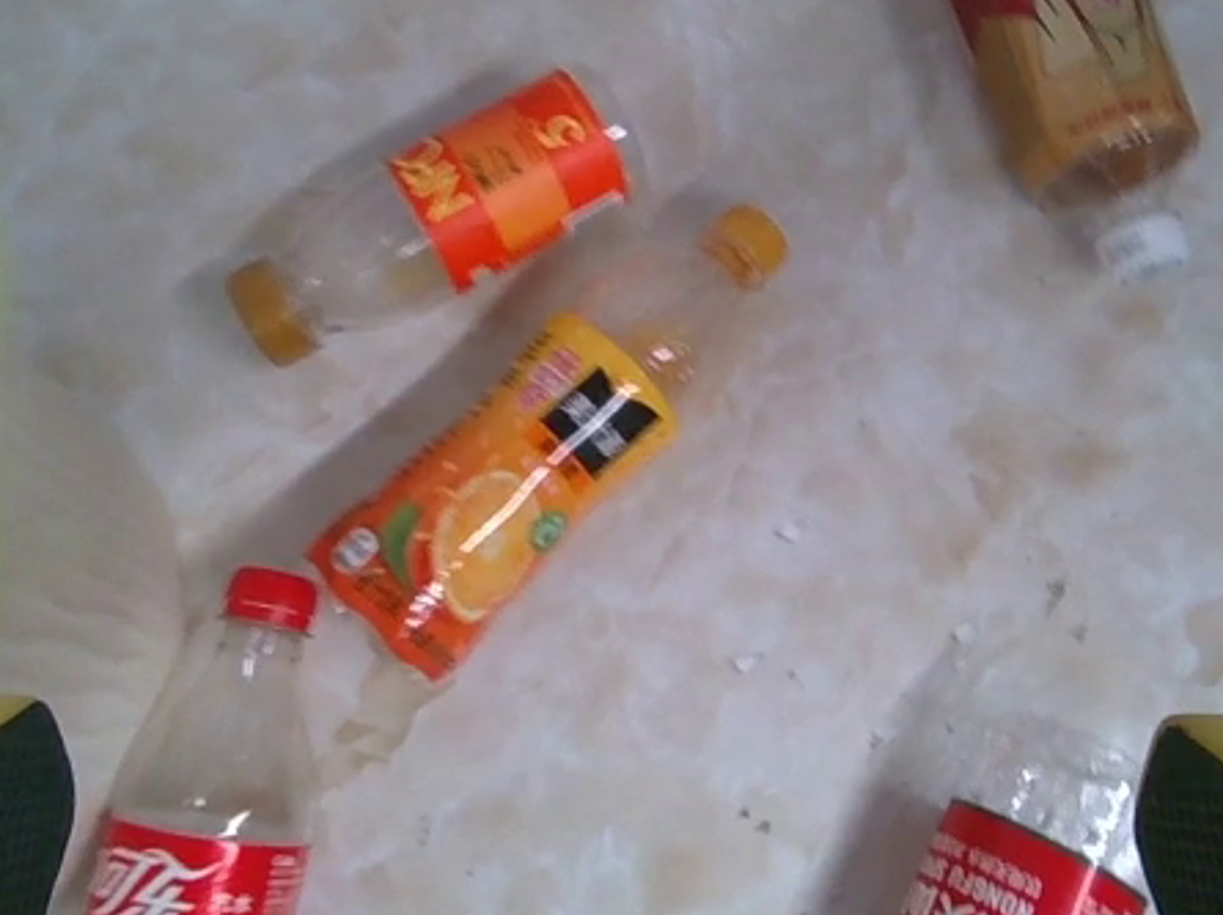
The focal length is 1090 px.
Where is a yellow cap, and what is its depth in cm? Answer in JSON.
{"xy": [262, 300], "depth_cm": 38.7}
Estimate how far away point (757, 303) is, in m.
0.438
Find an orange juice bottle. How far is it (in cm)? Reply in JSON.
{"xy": [457, 534], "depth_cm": 34.3}
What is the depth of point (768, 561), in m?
0.403
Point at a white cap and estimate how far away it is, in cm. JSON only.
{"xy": [1136, 248], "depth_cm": 40.3}
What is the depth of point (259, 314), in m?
0.386
